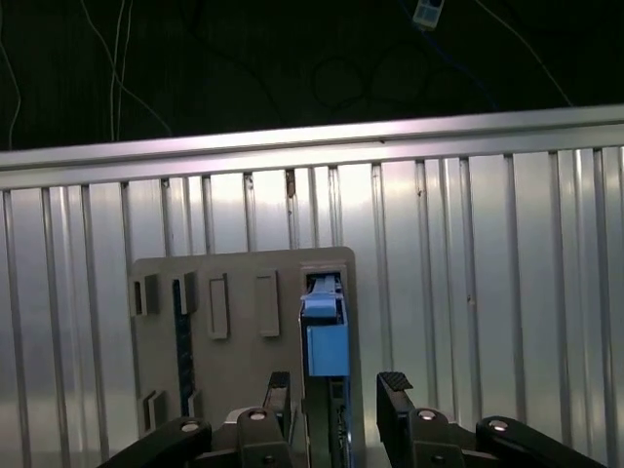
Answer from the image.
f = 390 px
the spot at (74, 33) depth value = 1234 mm
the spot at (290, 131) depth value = 358 mm
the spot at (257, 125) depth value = 1193 mm
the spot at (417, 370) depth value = 356 mm
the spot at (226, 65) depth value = 1195 mm
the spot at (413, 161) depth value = 354 mm
